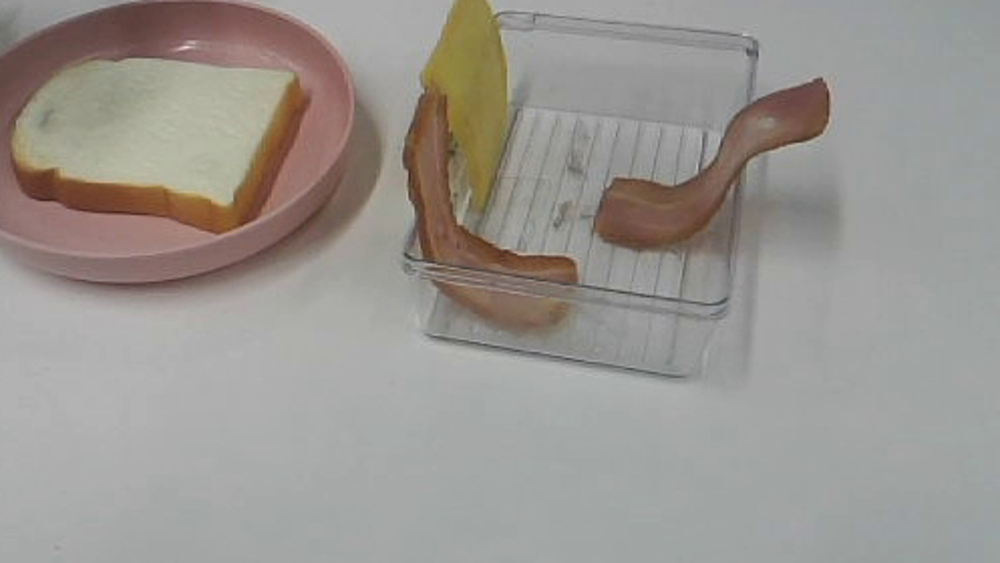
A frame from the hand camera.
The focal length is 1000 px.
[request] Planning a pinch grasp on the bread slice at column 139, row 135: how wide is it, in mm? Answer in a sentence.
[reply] Width-wise, the bread slice at column 139, row 135 comes in at 131 millimeters.
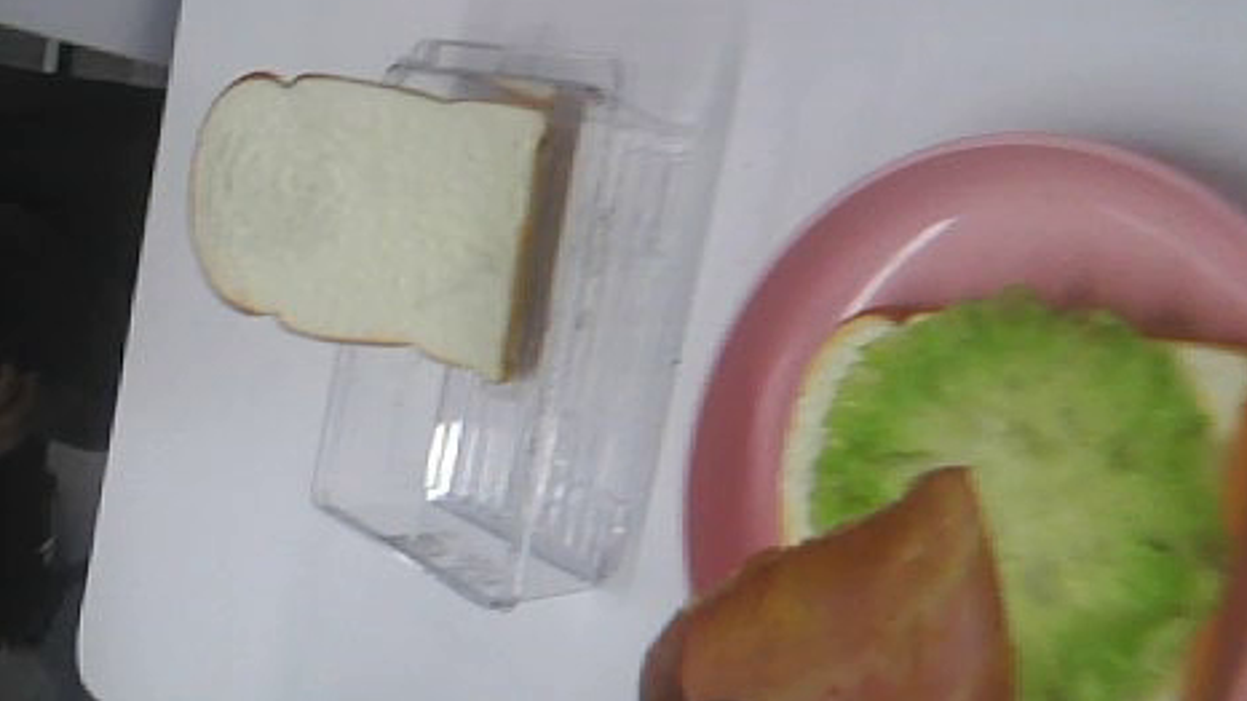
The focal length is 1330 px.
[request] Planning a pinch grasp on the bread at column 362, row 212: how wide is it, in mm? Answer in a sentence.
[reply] Width-wise, the bread at column 362, row 212 comes in at 129 millimeters.
